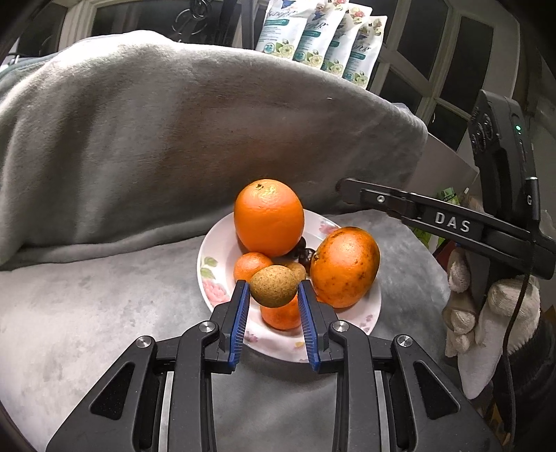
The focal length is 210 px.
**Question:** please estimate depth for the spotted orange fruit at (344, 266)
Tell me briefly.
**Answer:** Around 156 millimetres.

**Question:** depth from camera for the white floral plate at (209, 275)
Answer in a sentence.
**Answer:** The camera is 168 millimetres from the white floral plate at (209, 275).

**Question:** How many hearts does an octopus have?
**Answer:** An octopus has three hearts.

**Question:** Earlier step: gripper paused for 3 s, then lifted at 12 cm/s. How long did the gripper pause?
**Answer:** 3 s

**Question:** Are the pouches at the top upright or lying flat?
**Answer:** upright

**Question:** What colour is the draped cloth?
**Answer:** grey

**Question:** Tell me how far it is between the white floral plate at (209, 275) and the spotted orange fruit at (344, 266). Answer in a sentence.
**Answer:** It's about 109 millimetres.

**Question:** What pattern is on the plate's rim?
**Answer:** pink and green floral

